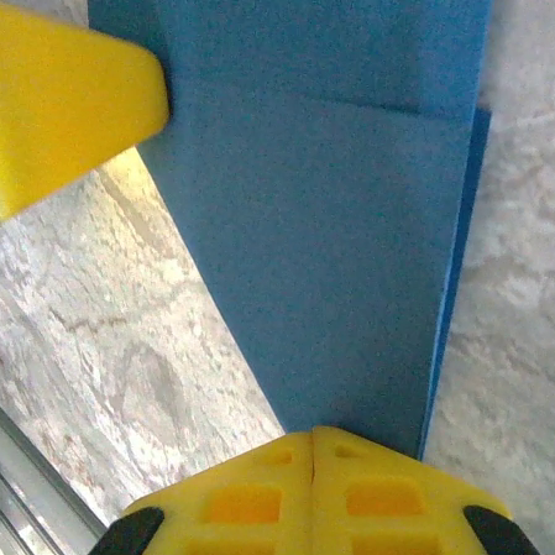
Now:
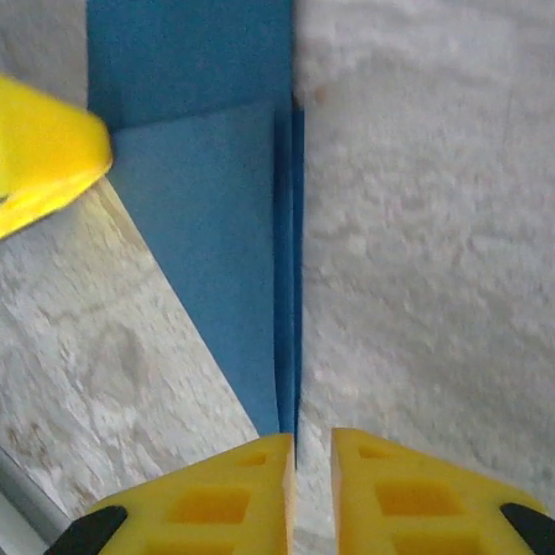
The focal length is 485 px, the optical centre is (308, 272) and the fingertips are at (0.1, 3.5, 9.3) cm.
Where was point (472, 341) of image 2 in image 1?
out of view
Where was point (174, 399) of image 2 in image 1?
[227, 451]
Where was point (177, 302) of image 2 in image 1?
[224, 332]
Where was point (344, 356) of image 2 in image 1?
[490, 457]
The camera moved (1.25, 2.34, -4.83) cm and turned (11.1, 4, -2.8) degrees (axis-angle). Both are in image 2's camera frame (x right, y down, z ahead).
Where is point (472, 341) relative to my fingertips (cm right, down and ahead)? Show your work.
In image 1: out of view, so can't triangulate
Estimated depth ≈ 9.9 cm
Right of the camera = (x − centre x) × depth / focal length = (472 − 308) × 9.9 / 485 = 3.3 cm
Down from the camera = (y − centre y) × depth / focal length = (341 − 272) × 9.9 / 485 = 1.4 cm
Offset = (right, down, depth) − fingertips = (3.3, 1.4, 9.9) − (0.1, 3.5, 9.3) = (3.2, -2.1, 0.6) cm
Between the fingers? maybe
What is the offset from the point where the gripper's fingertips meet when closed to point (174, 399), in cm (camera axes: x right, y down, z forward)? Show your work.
In image 1: (227, 451)
Lens distortion: small
With the camera's turn undone = (227, 451) rotated by (-11.1, -4, 2.8) degrees = (170, 566)
Shift in y = 566 − 399 = 167 px
Pixels from centre = 566 − 272 = 294 px
Depth = (focal length × move down − pixels from centre × move ahead) / shift = (485 × 2.34 − 294 × (-4.83)) / 167 = (1134.9 − (-1420.02)) / 167 = 2554.92 / 167 = 15.3 cm
Right of the camera = (x − centre x) × depth / focal length = (174 − 308) × 15.3 / 485 = -4.2 cm
Down from the camera = (y − centre y) × depth / focal length = (399 − 272) × 15.3 / 485 = 4.0 cm
Offset = (right, down, depth) − fingertips = (-4.2, 4.0, 15.3) − (0.1, 3.5, 9.3) = (-4.3, 0.5, 6.0) cm
Between the fingers? no
